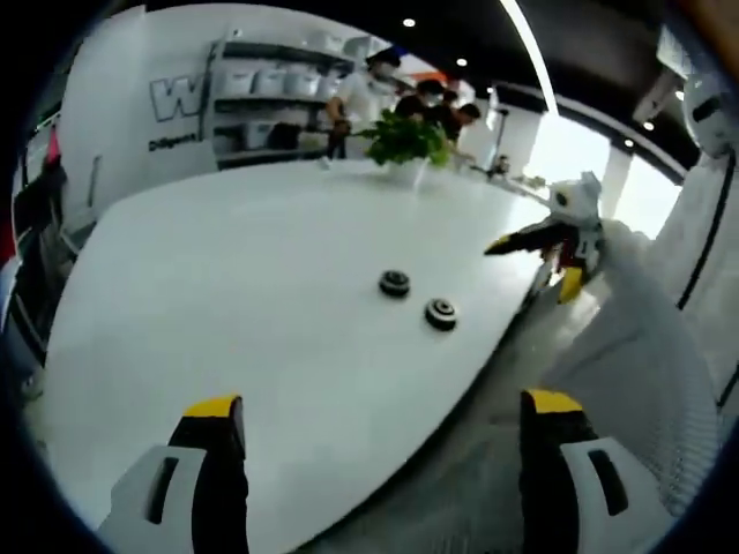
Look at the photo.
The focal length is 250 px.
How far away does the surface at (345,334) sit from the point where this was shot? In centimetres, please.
26.3 centimetres

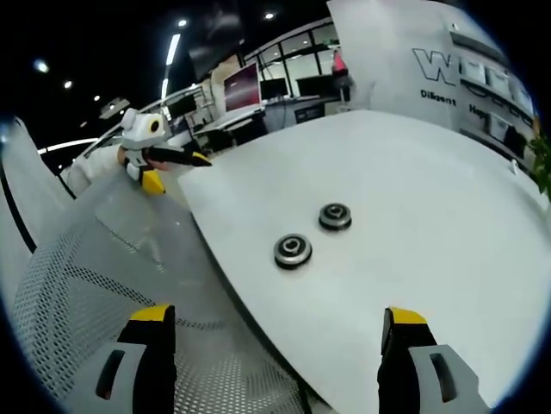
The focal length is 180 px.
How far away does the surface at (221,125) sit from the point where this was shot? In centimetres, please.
61.7 centimetres

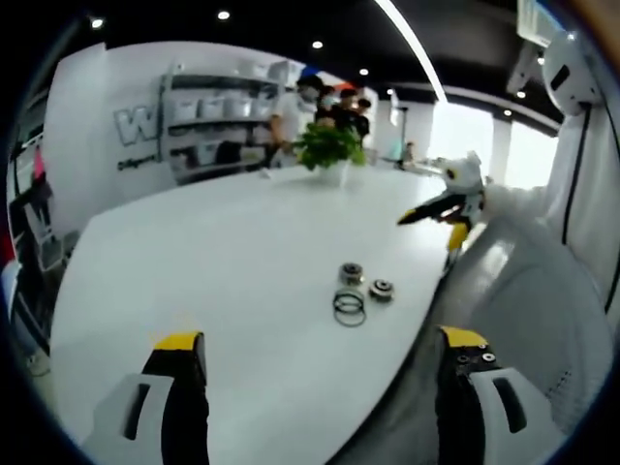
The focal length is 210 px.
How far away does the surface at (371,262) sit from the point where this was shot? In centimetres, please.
38.9 centimetres

